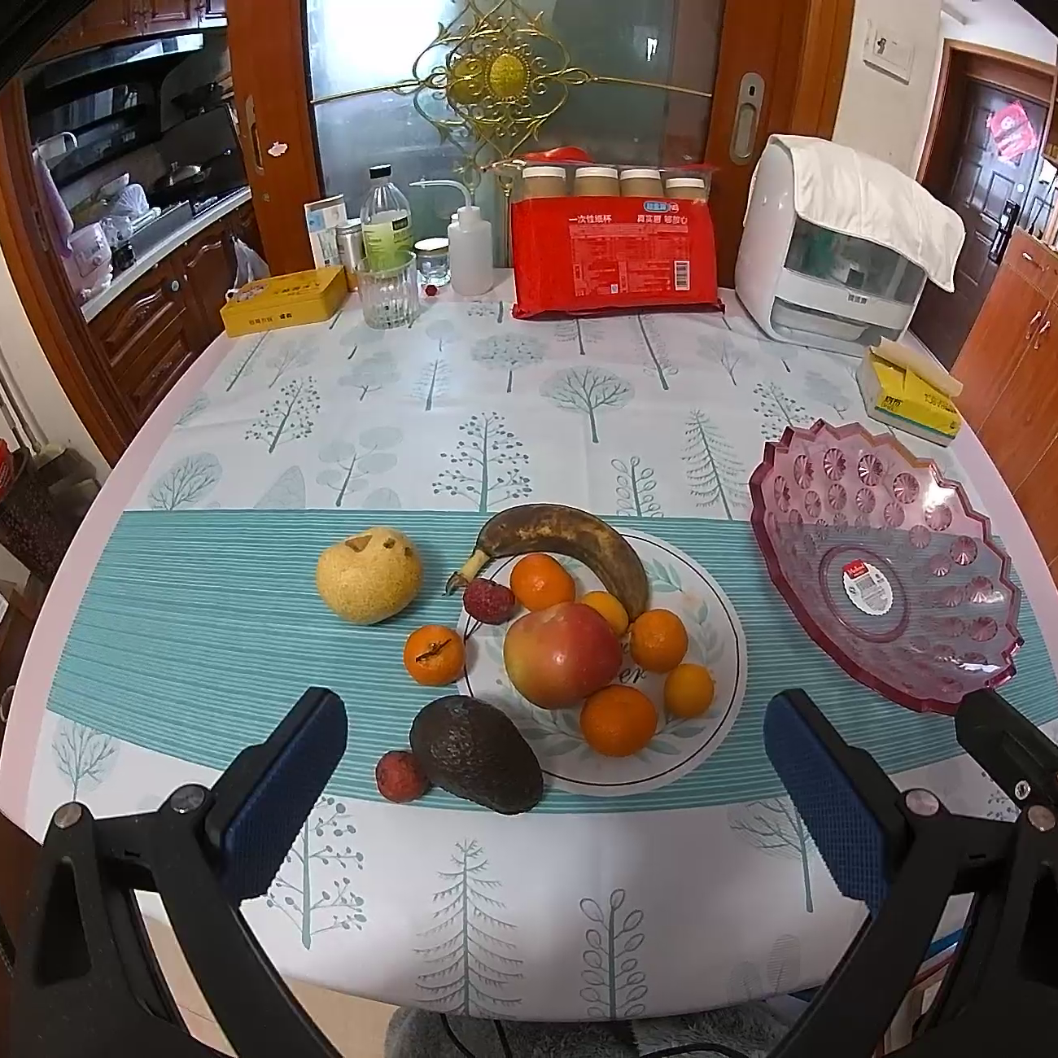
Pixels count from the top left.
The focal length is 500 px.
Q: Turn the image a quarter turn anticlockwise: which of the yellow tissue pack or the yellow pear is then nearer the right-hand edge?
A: the yellow pear
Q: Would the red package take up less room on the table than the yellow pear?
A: no
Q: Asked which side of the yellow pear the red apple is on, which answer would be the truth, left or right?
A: right
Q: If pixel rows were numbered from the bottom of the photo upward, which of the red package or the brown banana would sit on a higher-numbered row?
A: the red package
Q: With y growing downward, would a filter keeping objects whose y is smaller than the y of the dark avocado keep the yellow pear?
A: yes
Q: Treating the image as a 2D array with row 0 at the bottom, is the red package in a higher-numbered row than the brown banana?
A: yes
